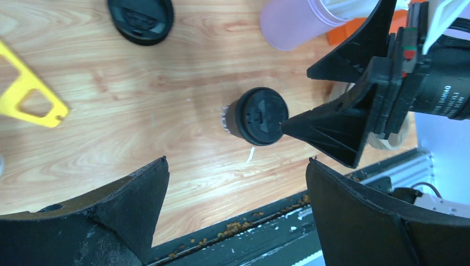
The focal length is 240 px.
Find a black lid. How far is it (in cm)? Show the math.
Pixel: (142, 16)
Edges: (113, 22), (173, 22)
Size in the image = 173 - 113 = 60 px
True size ≈ 8.4 cm
Depth = focal length * true size / size in the image = 240 * 8.4 / 60 = 33.6 cm
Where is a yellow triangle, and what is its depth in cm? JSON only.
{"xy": [26, 83], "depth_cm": 32.1}
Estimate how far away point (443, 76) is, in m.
0.167
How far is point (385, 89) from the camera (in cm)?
14.4
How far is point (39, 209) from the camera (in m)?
0.342
